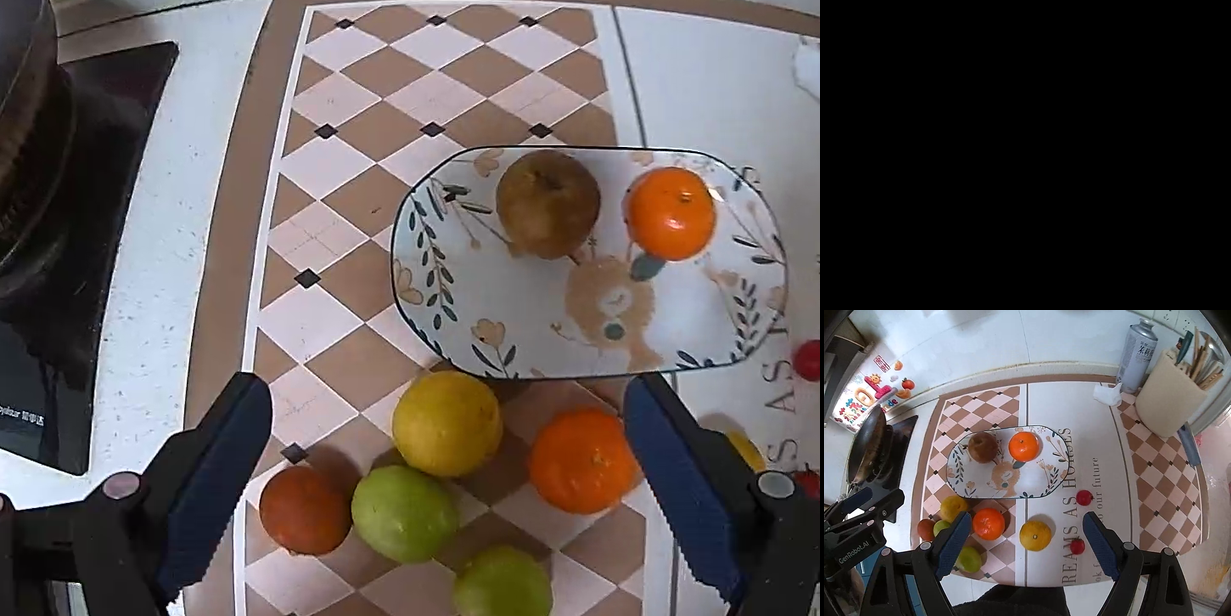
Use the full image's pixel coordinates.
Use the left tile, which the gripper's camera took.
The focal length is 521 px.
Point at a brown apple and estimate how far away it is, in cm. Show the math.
Position in the image: (548, 205)
Edge pixels: (548, 150), (548, 259)
Size in the image = 259 - 150 = 109 px
Real size ≈ 6.7 cm
Distance = focal length · real size / size in the image = 521 · 6.7 / 109 = 32.0 cm
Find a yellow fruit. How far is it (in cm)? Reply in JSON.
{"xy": [447, 423], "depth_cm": 26.0}
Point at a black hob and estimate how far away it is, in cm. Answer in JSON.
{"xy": [16, 336], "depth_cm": 33.2}
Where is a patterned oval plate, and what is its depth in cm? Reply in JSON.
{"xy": [687, 328], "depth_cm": 32.2}
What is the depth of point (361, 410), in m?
0.319
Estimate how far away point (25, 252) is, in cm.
33.4
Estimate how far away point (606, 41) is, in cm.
42.9
